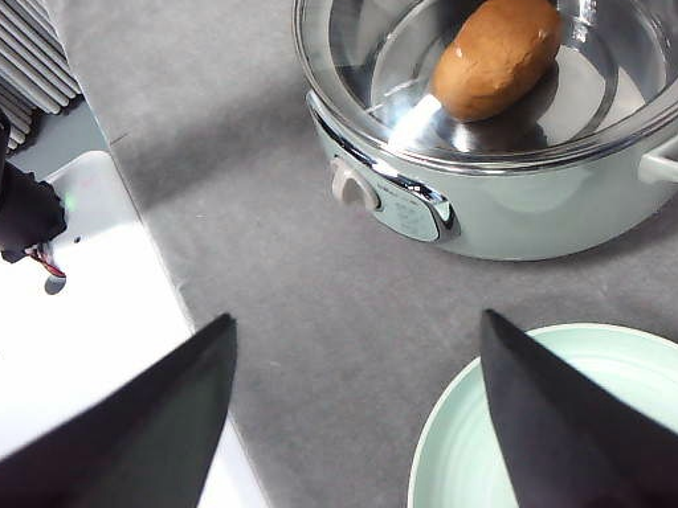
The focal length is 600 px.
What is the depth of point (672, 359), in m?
0.33
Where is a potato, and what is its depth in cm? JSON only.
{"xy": [497, 54], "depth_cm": 35.2}
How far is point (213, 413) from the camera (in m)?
0.11
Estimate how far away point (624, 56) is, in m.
0.40
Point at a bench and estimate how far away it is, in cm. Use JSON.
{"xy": [227, 110], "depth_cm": 51.7}
